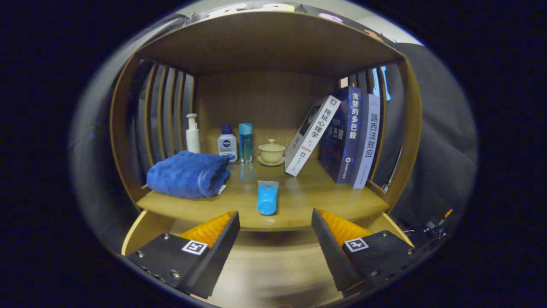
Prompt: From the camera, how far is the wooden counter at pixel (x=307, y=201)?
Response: About 26 cm.

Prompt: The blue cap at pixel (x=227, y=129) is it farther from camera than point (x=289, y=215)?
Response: Yes.

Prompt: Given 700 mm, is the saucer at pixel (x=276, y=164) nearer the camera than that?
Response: Yes.

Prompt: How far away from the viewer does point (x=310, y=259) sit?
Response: About 21 cm.

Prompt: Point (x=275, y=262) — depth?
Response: About 21 cm.

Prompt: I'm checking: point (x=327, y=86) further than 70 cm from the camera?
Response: No.

